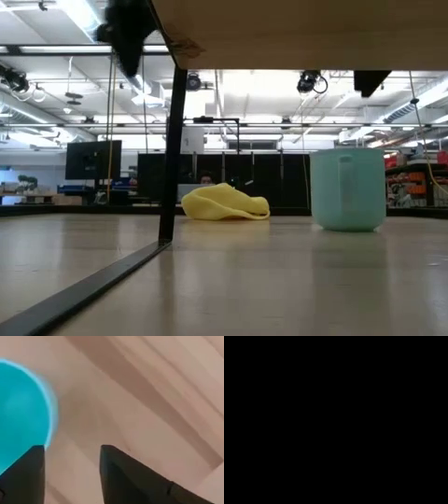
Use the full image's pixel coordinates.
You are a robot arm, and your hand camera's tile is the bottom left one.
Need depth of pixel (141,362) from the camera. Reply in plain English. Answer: Measured from the camera, pixel (141,362) is 29.7 cm away.
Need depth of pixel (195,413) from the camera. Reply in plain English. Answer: Measured from the camera, pixel (195,413) is 30.7 cm away.
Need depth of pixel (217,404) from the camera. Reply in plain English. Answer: Measured from the camera, pixel (217,404) is 30.8 cm away.
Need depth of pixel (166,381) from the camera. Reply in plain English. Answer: Measured from the camera, pixel (166,381) is 30.1 cm away.
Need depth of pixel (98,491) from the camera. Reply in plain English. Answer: Measured from the camera, pixel (98,491) is 30.4 cm away.
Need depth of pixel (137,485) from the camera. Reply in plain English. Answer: Measured from the camera, pixel (137,485) is 7.9 cm away.
